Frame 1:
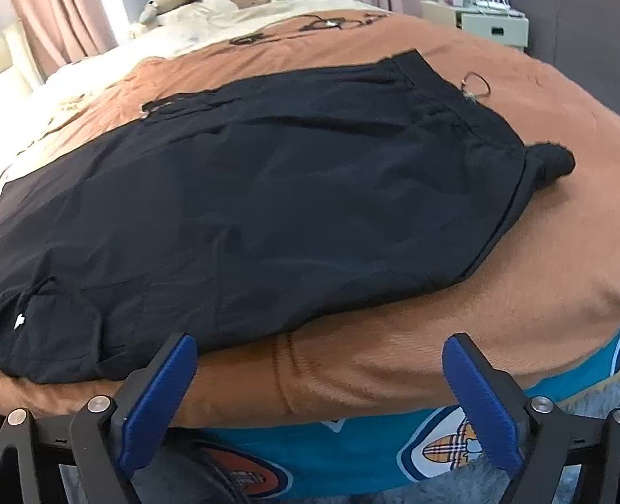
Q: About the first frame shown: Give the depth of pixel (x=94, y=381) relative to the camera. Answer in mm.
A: 156 mm
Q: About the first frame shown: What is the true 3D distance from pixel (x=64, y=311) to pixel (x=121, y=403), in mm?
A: 155 mm
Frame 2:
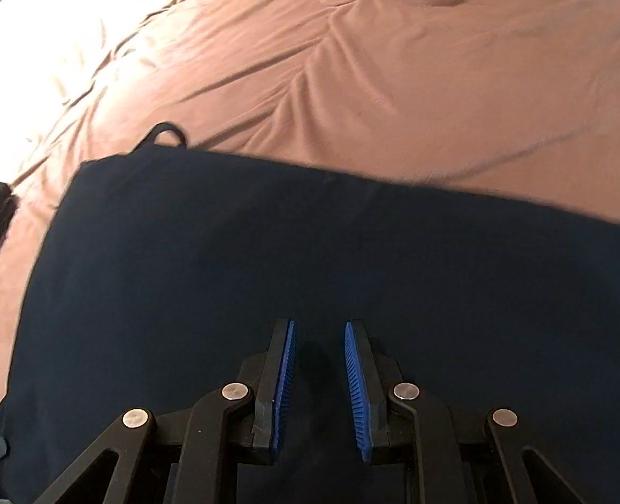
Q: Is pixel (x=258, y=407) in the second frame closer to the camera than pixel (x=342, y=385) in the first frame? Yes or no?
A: yes
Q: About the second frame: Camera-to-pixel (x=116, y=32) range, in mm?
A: 456 mm
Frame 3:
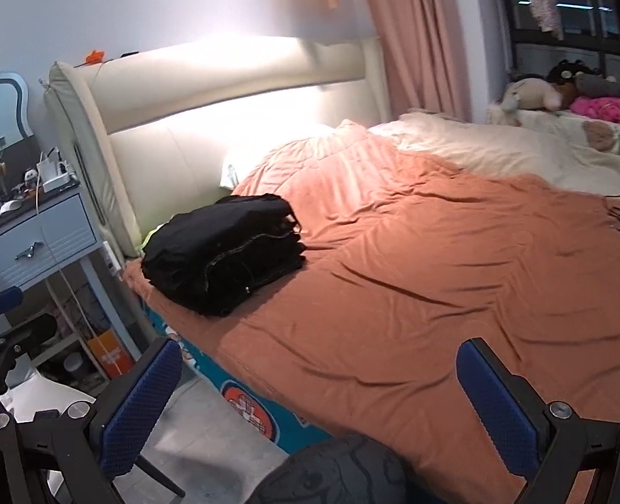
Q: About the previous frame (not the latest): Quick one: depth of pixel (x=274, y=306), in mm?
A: 140 mm
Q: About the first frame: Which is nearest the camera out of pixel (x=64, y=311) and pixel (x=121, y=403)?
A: pixel (x=121, y=403)
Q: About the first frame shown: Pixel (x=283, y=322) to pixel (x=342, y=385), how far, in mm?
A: 41 mm
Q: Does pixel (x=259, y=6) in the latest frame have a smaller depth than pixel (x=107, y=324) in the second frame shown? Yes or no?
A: no
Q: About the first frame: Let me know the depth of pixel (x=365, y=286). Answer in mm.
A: 155 mm
